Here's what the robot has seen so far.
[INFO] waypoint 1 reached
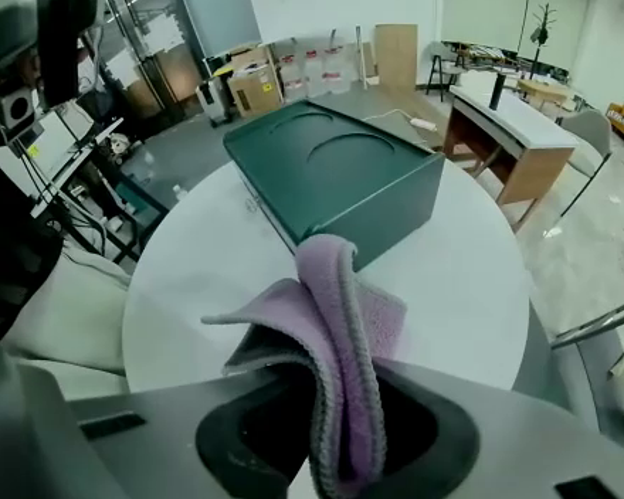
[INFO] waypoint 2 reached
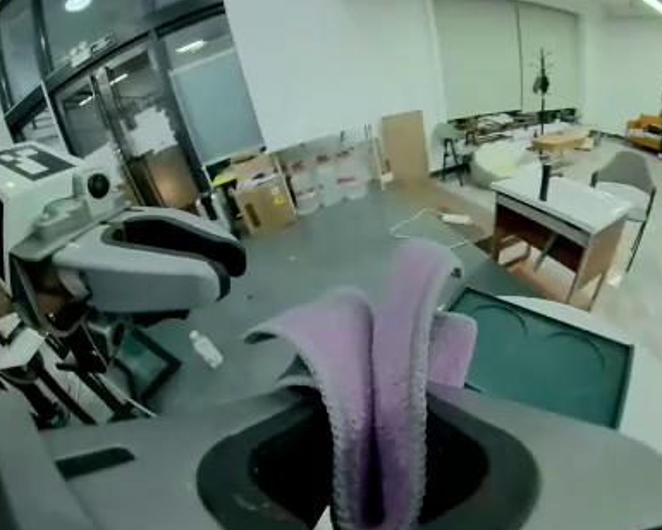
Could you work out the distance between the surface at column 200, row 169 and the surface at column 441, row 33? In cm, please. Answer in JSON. {"value_cm": 358}
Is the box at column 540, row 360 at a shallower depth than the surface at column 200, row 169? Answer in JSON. {"value": true}
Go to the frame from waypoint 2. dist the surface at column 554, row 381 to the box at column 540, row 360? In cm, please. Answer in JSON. {"value_cm": 3}
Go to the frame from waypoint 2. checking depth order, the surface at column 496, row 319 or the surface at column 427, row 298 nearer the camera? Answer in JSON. {"value": "surface at column 427, row 298"}
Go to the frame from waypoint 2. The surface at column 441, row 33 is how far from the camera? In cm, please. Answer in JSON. {"value_cm": 244}
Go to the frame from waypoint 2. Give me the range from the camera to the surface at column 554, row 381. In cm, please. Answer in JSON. {"value_cm": 21}
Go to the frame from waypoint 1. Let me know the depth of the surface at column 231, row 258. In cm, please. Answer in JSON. {"value_cm": 25}
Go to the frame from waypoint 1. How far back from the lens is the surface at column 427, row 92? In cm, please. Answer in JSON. {"value_cm": 240}
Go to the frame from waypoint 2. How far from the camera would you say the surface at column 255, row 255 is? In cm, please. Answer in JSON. {"value_cm": 229}
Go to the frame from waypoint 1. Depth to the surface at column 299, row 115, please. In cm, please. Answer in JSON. {"value_cm": 27}
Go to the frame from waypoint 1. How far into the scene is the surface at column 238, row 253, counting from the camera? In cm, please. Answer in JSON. {"value_cm": 25}
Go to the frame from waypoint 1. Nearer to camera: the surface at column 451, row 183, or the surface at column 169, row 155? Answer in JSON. {"value": "surface at column 451, row 183"}
